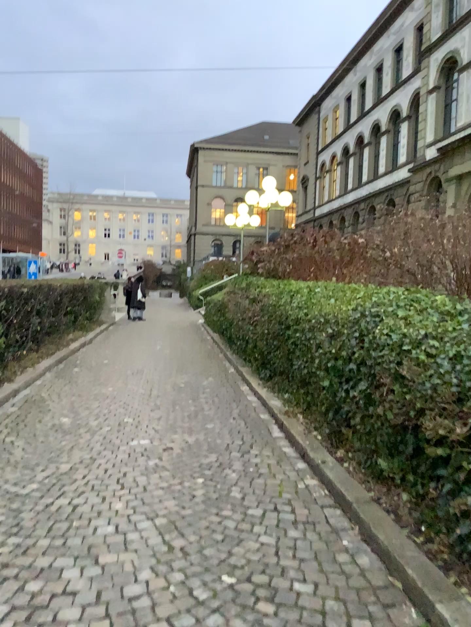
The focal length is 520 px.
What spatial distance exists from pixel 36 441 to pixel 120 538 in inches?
82.2

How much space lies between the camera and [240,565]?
8.51 ft

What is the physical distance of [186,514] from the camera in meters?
3.13

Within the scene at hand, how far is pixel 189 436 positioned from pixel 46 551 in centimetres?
205

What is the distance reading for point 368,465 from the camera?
3557mm

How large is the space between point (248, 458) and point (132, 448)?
976mm

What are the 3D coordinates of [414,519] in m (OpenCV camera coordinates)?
(0.99, 1.17, 2.87)

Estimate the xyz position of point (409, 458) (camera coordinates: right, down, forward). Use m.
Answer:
(1.05, 0.91, 3.11)

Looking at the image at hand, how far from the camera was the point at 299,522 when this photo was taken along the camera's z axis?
307 cm

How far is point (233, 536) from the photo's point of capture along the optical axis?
2.88 meters

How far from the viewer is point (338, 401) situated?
4301 millimetres

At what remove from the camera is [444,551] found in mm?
2570

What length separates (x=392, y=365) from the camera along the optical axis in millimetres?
3506

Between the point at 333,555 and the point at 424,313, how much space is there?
1.85 metres

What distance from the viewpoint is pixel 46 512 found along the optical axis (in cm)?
315

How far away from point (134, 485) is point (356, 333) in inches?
84.1

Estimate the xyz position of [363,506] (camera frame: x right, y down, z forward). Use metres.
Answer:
(0.78, 1.22, 3.16)
